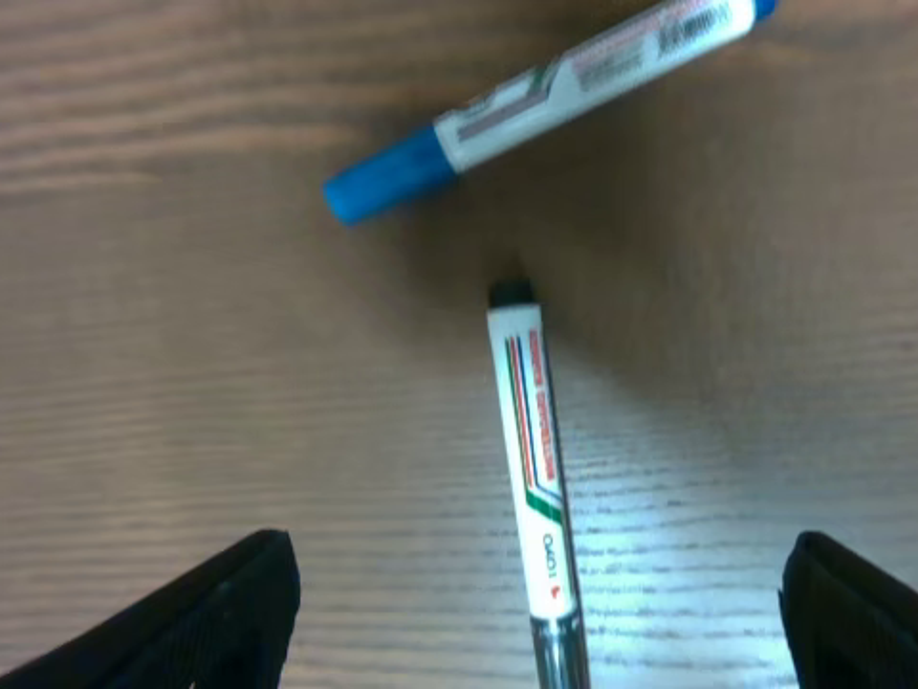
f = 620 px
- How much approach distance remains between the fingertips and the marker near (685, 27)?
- about 122 mm
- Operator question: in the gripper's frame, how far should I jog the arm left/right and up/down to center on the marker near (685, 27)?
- right by 43 mm, up by 76 mm
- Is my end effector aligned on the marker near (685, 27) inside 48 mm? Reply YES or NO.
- NO
